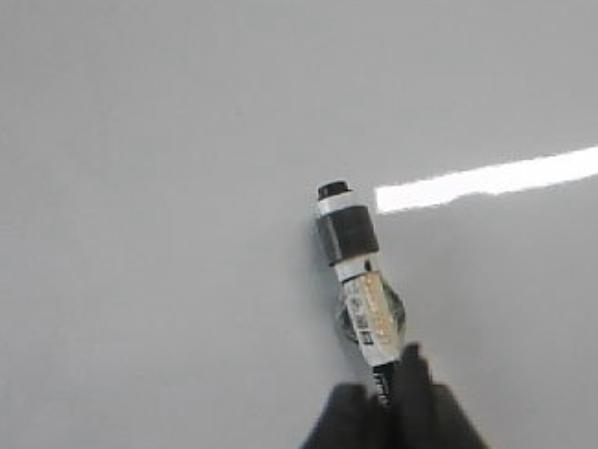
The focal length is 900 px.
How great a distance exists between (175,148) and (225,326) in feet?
0.274

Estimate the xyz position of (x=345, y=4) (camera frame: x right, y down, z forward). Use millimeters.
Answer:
(22, -102, 420)

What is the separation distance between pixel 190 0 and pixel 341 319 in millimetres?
160

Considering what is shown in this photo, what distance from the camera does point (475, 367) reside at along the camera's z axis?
0.407 metres

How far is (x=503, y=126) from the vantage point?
1.357 ft

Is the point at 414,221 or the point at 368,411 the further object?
the point at 414,221

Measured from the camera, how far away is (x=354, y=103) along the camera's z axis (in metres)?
0.416

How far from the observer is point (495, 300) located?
40.8 centimetres

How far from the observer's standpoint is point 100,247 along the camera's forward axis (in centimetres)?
41.4

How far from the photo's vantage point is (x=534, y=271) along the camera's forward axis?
1.341 ft

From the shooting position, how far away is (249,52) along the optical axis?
16.49 inches

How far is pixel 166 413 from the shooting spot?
408 mm

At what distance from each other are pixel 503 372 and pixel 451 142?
10.9 cm

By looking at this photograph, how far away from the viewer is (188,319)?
1.348 ft

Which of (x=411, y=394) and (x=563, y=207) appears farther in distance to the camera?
(x=563, y=207)

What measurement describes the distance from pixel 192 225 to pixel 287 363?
7.6cm

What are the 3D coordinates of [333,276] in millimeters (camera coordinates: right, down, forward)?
(16, 24, 410)

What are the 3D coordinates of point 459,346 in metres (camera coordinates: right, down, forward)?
(0.073, 0.056, 0.407)

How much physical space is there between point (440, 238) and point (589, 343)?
8.5cm

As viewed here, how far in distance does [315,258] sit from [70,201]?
4.37 inches
